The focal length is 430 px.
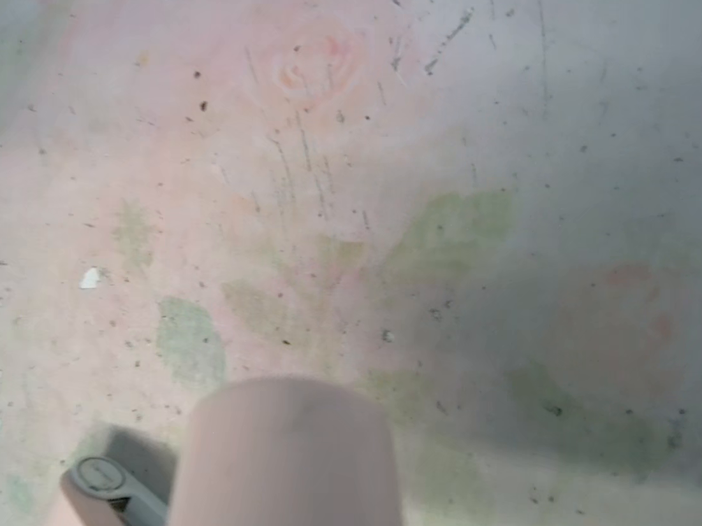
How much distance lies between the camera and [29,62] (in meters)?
0.223

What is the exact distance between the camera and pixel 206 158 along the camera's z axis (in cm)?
19.7

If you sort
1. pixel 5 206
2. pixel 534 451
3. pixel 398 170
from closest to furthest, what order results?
pixel 534 451 < pixel 398 170 < pixel 5 206

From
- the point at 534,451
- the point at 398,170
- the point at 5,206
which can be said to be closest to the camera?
the point at 534,451

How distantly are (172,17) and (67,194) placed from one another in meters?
0.099

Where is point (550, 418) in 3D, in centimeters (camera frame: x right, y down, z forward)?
(6.8, 5.2, 16.1)

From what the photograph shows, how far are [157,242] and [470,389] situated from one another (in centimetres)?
14.9

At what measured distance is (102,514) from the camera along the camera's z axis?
0.152 metres

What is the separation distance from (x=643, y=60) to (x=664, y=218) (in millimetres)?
53

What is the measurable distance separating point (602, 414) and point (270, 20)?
200 millimetres

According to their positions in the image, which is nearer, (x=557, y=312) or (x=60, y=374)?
(x=557, y=312)

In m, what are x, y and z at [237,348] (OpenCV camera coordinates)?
(-0.050, 0.035, 0.181)

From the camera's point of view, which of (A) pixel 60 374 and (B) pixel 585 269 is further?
(A) pixel 60 374

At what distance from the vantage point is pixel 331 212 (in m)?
0.184

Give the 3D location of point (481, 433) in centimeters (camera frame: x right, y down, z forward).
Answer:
(4.6, 5.9, 16.3)

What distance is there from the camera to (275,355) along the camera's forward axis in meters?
0.178

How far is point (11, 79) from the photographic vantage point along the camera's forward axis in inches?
8.81

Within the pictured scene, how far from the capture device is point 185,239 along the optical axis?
0.632 feet

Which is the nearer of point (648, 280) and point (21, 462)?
point (648, 280)

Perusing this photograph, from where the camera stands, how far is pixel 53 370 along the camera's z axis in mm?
193

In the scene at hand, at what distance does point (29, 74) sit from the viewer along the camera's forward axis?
222 millimetres

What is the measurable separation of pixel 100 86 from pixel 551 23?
0.205 m

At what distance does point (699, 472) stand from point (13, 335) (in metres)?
0.294
